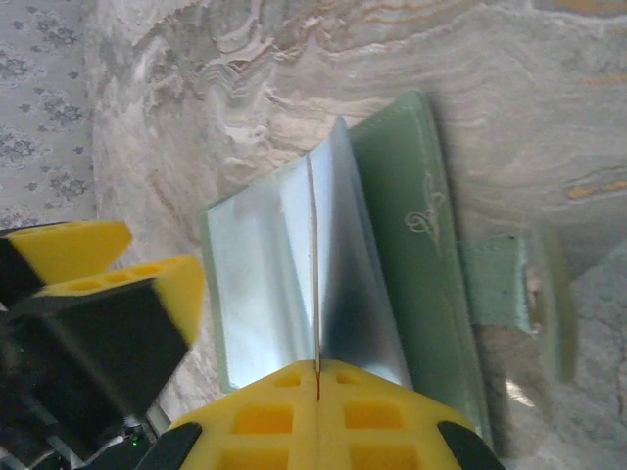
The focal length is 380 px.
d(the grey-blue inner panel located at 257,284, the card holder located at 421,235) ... 3.9 inches
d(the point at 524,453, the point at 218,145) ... 7.5 inches
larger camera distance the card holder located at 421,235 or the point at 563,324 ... the card holder located at 421,235
